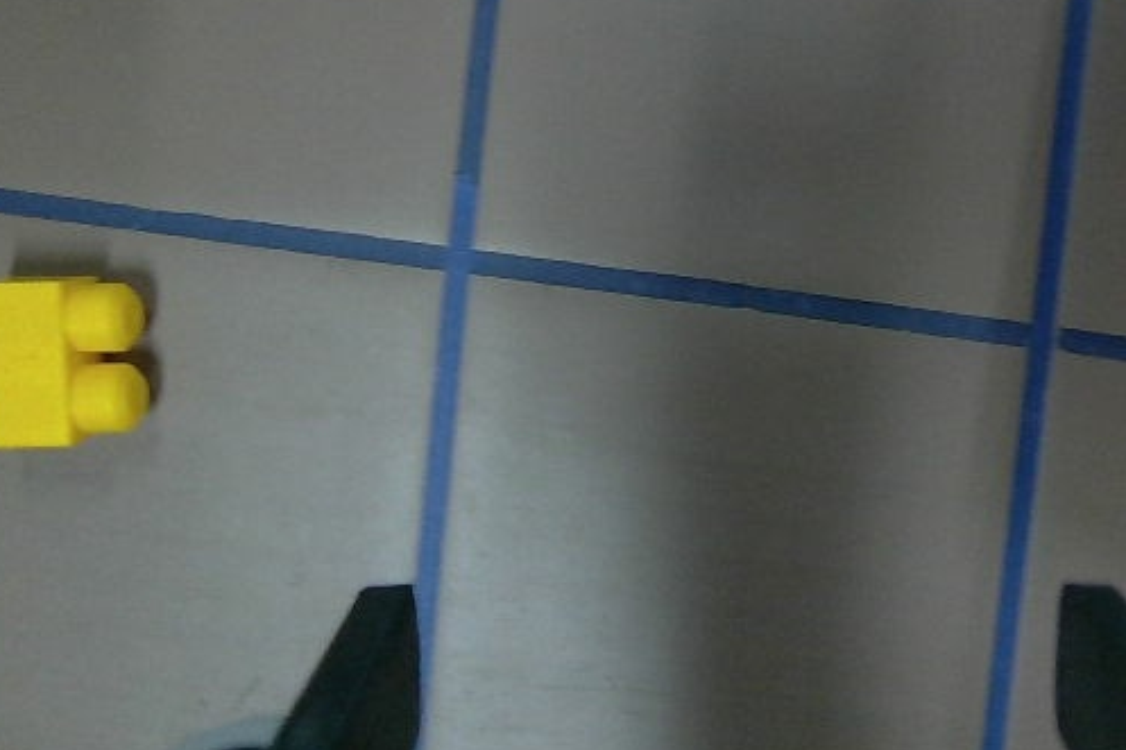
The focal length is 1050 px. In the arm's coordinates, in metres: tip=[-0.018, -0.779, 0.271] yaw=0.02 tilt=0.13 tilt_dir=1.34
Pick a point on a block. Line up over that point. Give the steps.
Block: pixel (46, 388)
Where the gripper would land: (678, 375)
Error right in the picture ≈ -0.239 m
Error up in the picture ≈ 0.005 m
Picture right, in the arm's axes = (cos(yaw), sin(yaw)) = (cos(0.02), sin(0.02)) = (1.000, 0.020)
Picture up, in the arm's axes = (-sin(yaw), cos(yaw)) = (-0.020, 1.000)
Move = error right · picture right + error up · picture up = -0.239 · (1.000, 0.020) + 0.005 · (-0.020, 1.000) = (-0.239, 0.000) m
New position = tip + move = (-0.018, -0.779) + (-0.239, 0.000) = (-0.257, -0.779) m
Length of the move = √((-0.239)² + 0.000²) = 0.239 m
Already lined up (within 0.02 m)? 0.239 ≥ 0.02, so no
